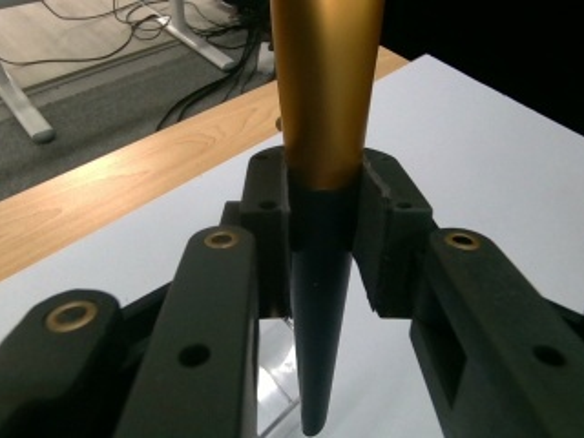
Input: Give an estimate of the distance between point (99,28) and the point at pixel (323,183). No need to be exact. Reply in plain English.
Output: The point at pixel (323,183) lies at a distance from point (99,28) of about 2231 millimetres.
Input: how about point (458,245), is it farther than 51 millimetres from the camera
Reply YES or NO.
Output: YES
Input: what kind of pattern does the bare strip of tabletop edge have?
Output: Light wood grain
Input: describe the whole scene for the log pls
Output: Two black gripper jaws are closed around an upright object with a shiny gold upper part and a dark tapered lower part. Below it is a plain white surface on a light wood table, with something clear and shiny partly hidden behind the object. In the background there are loose cables and white metal legs on a grey floor.
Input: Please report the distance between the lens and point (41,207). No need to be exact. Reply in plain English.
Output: In camera coordinates, point (41,207) has a depth of 356 millimetres.
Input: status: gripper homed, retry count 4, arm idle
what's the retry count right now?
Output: The retry count is 4.
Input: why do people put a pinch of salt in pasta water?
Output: It seasons the pasta as it cooks.
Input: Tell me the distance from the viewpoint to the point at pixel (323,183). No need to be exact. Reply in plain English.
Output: Seen from the camera, the point at pixel (323,183) lies at a depth of 100 millimetres.
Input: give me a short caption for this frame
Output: A dark robot gripper holds a tapered gold and black object over a white surface.
